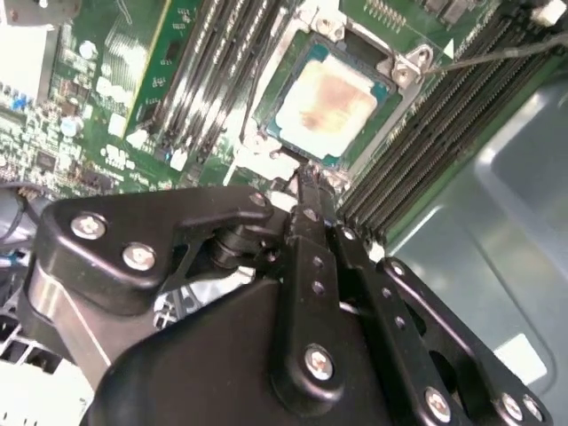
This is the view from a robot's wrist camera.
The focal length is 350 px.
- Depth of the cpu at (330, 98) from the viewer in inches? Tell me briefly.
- Roughly 7.1 inches.
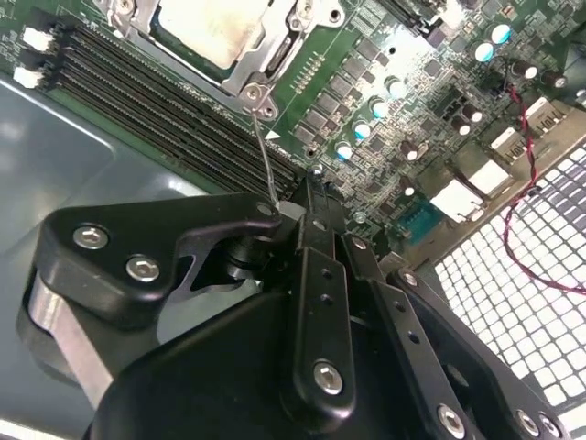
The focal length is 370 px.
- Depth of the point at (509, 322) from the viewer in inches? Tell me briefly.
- Roughly 5.7 inches.
